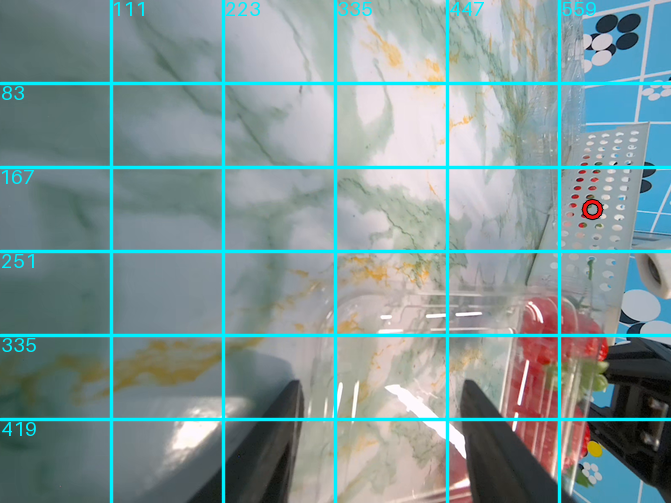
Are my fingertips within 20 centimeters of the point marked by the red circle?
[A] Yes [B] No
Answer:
[B] No
